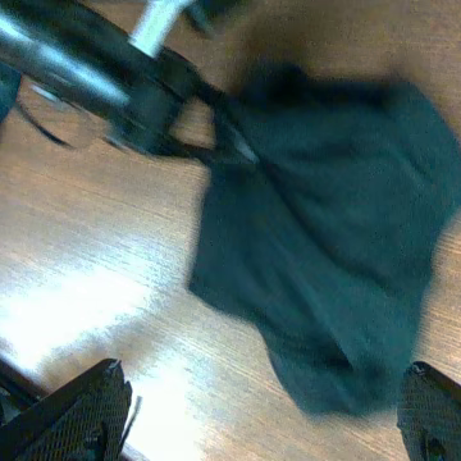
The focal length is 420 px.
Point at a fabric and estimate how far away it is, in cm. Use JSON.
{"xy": [324, 219], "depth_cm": 30.7}
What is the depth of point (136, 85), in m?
0.244
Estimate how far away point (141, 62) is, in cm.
25.1
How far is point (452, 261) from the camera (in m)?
0.268
